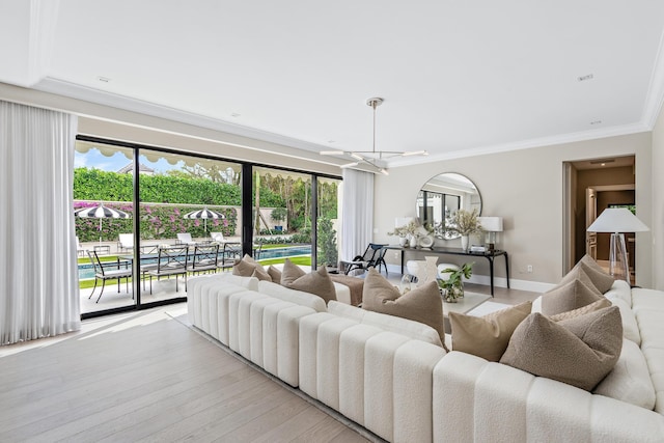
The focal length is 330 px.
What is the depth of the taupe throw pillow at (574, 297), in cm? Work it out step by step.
Opposite edges: (541, 313), (595, 291)
Actual size ≈ 36.3 cm
Apparent size = √((595 - 541)² + (313 - 291)²) = 58 px
Distance = focal length · actual size / apparent size = 330 · 36.3 / 58 = 206.5 cm
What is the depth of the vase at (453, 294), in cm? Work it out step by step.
Opposite edges: (441, 294), (463, 294)
Actual size ≈ 27.3 cm
Apparent size = 463 - 441 = 22 px
Distance = focal length · actual size / apparent size = 330 · 27.3 / 22 = 409.5 cm
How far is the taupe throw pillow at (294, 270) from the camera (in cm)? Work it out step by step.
Opposite edges: (297, 264), (282, 284)
Actual size ≈ 24.0 cm
Apparent size = √((297 - 282)² + (284 - 264)²) = 25 px
Distance = focal length · actual size / apparent size = 330 · 24.0 / 25 = 316.8 cm
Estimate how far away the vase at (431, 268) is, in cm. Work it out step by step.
Opposite edges: (431, 256), (431, 281)
Actual size ≈ 30.8 cm
Apparent size = 281 - 256 = 25 px
Distance = focal length · actual size / apparent size = 330 · 30.8 / 25 = 406.6 cm
